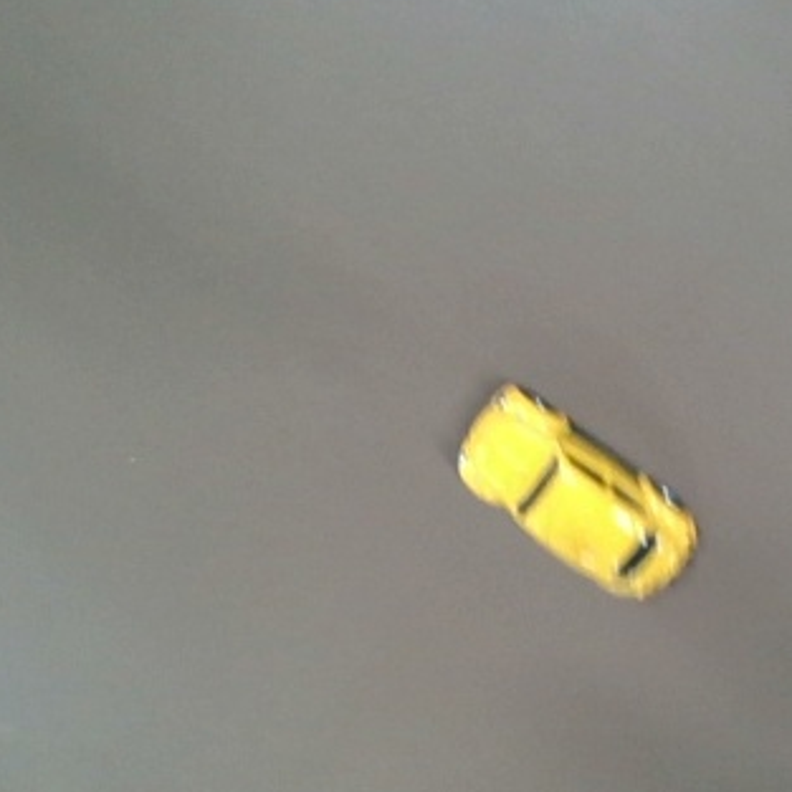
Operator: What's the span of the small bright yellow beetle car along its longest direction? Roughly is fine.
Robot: 4 inches
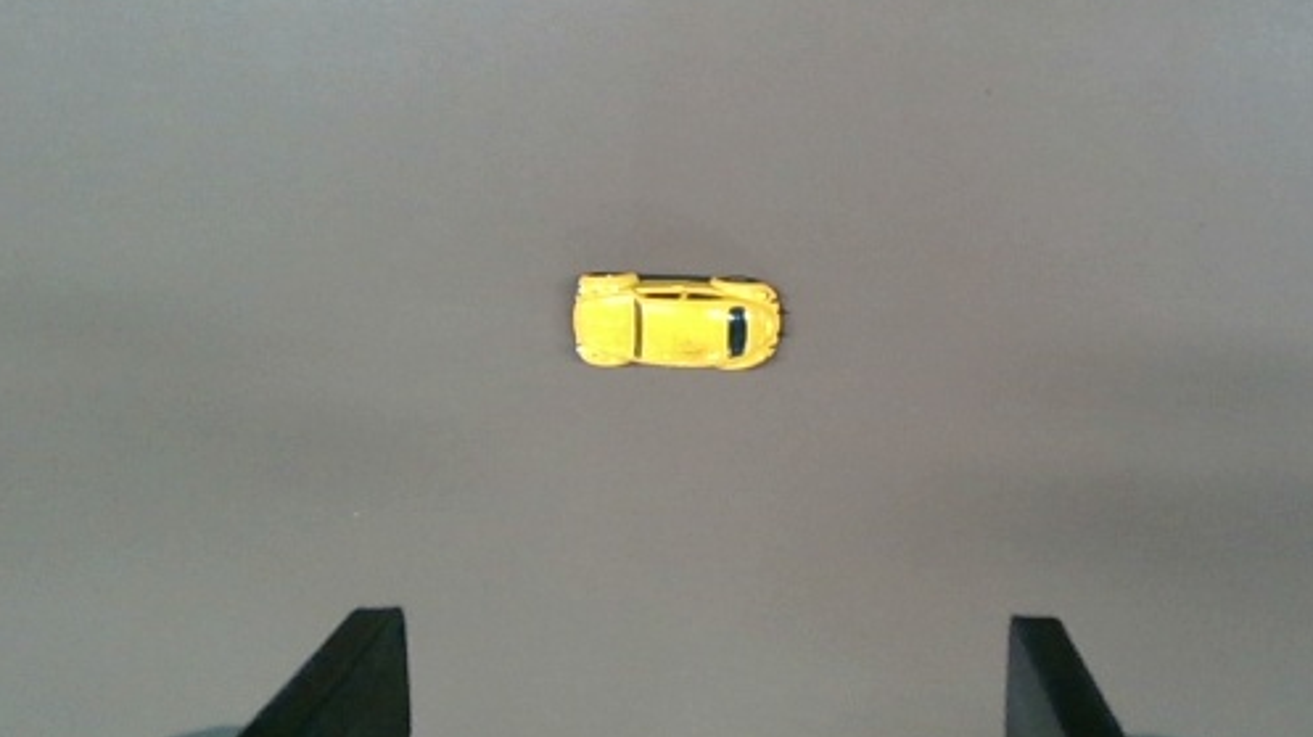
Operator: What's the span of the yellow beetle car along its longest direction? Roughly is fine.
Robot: 4 inches
